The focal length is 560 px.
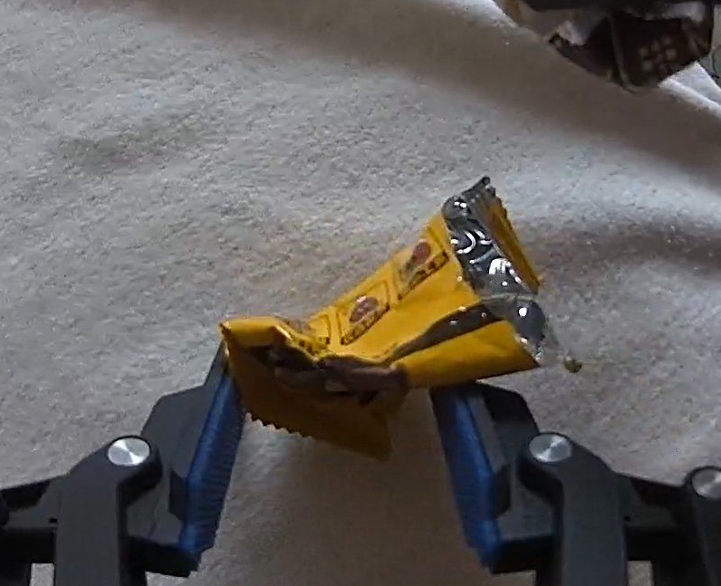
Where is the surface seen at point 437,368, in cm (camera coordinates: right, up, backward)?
(1.4, -1.4, -10.2)

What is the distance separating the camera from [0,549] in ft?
0.206

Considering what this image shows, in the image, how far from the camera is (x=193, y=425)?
91mm

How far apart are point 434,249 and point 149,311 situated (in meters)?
0.068

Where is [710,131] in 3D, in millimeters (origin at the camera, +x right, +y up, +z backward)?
(133, 55, -174)

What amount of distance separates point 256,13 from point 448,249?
99 millimetres

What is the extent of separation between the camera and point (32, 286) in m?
0.123

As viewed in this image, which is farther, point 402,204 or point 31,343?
point 402,204

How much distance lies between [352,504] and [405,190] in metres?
0.081

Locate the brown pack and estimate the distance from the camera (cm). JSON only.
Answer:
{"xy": [628, 45], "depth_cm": 9.4}

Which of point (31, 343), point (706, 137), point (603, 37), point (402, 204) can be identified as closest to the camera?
point (603, 37)

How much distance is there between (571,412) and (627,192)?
71mm

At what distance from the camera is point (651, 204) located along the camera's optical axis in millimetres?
159

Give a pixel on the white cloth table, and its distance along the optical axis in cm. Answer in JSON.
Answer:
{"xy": [29, 178], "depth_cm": 12.9}

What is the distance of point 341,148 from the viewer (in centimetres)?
14.6

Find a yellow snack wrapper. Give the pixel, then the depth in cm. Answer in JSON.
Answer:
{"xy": [392, 352], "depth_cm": 10.5}

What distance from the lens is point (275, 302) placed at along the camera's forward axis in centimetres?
13.4

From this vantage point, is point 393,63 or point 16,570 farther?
point 393,63

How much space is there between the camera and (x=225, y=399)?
100 millimetres

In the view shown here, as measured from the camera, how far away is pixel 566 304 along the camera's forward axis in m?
0.146
